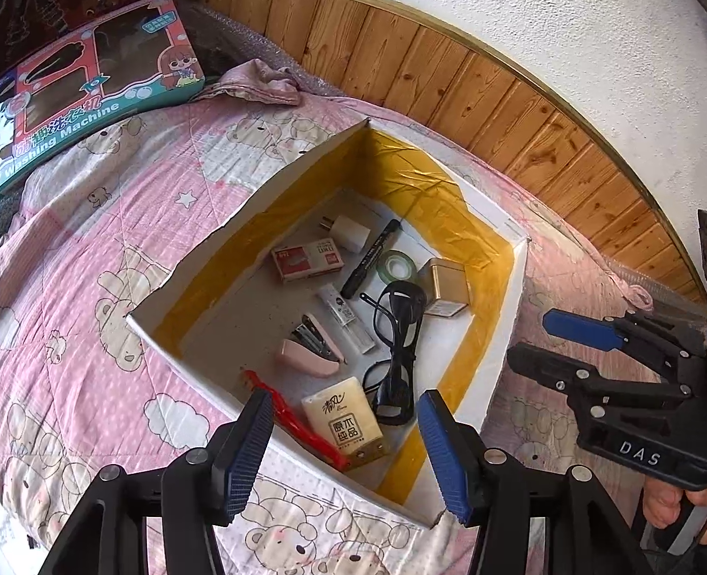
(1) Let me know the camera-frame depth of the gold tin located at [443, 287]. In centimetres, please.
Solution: 32.6 cm from the camera.
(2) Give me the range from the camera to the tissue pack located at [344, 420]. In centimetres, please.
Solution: About 24.1 cm.
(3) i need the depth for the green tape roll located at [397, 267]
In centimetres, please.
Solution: About 37.3 cm from the camera.
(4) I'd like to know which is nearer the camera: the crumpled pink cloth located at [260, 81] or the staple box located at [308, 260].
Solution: The closer one is the staple box.
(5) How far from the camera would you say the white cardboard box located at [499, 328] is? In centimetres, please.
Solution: Close to 24.7 cm.
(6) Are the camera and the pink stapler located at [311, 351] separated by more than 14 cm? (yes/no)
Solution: Yes
